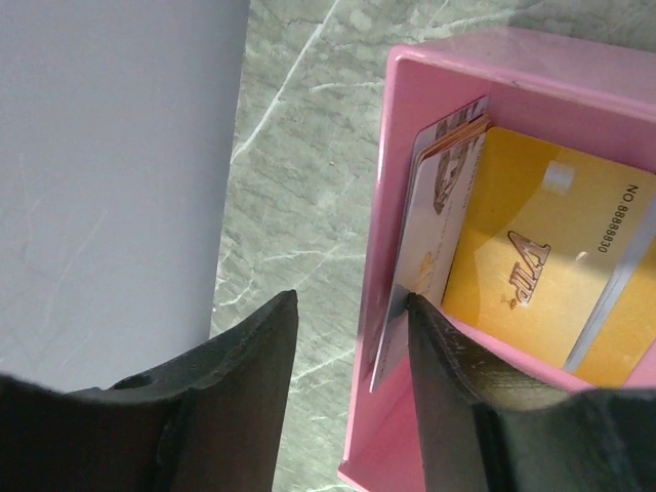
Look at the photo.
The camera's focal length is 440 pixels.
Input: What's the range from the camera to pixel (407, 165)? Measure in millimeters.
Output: I'd estimate 114 mm.
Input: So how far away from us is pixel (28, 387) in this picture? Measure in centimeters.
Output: 4 cm or so.
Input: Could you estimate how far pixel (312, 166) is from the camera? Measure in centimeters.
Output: Close to 22 cm.
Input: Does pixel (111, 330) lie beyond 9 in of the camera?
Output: Yes.
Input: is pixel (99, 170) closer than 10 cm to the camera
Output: No.
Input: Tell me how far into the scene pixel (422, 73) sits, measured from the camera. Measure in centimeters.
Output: It's about 10 cm away.
